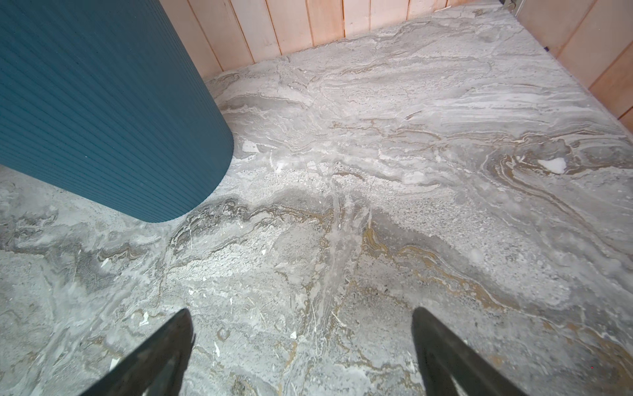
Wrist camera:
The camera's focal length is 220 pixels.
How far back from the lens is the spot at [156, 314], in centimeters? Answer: Around 25.4 cm.
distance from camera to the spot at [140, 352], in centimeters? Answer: It's about 6.5 cm away.
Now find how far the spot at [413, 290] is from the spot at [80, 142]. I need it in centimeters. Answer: Just about 31.7 cm.
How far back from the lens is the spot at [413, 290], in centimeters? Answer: Roughly 20.2 cm from the viewpoint.
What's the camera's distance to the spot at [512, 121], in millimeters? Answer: About 255 mm from the camera.
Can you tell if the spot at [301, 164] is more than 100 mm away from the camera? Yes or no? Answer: yes
